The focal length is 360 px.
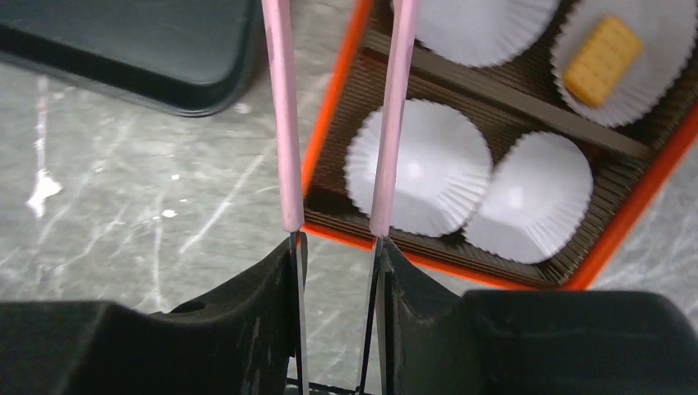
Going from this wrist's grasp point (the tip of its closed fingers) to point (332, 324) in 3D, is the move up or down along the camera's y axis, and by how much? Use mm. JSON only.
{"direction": "down", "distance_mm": 91}

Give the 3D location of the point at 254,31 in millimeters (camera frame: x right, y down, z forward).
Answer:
(-55, -89, 193)

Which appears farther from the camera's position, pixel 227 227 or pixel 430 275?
pixel 430 275

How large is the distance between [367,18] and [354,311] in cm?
22.5

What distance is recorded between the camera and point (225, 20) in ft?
0.686

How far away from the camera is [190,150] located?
0.238 metres

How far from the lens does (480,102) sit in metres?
0.228

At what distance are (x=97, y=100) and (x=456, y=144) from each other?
0.754 feet

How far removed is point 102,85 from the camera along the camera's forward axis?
7.75 inches

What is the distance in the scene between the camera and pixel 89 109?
223 millimetres

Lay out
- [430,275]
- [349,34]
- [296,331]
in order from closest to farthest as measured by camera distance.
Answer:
[296,331], [349,34], [430,275]

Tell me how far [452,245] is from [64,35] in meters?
0.269

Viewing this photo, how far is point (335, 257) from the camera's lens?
0.278m

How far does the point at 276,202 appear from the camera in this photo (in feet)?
0.844

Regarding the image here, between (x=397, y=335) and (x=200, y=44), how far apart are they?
0.207 metres

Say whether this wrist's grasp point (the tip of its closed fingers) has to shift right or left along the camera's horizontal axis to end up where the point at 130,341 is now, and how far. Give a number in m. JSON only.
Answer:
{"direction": "left", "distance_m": 0.019}

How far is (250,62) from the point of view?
0.647 feet

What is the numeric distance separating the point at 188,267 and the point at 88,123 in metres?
0.119

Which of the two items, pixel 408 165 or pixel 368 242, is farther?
pixel 408 165

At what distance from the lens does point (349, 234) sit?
213 millimetres

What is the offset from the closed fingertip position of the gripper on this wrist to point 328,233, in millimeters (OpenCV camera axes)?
(-10, 3, 58)

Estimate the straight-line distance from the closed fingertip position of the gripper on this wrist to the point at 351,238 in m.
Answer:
0.063

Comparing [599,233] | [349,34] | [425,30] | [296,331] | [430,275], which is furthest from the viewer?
[430,275]

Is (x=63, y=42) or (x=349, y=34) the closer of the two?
(x=349, y=34)

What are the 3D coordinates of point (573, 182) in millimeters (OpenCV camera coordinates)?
(154, -10, 250)

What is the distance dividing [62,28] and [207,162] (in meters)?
0.108

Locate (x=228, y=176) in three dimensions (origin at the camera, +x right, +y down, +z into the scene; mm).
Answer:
(-88, -13, 247)
